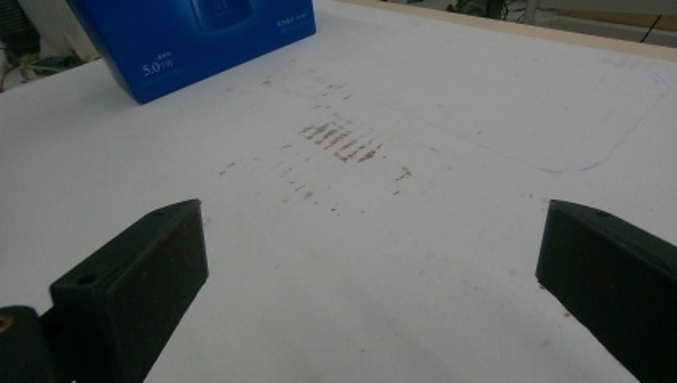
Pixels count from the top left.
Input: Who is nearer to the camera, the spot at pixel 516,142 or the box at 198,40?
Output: The spot at pixel 516,142 is closest.
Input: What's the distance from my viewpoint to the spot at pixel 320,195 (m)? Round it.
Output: 0.30 m.
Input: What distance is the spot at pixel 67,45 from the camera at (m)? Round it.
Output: Approximately 2.40 m.
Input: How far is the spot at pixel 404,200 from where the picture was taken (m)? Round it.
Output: The spot at pixel 404,200 sits about 0.28 m away.
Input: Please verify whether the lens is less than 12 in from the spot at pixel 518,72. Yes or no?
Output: no
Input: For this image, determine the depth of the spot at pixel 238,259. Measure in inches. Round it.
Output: 10 in, roughly.
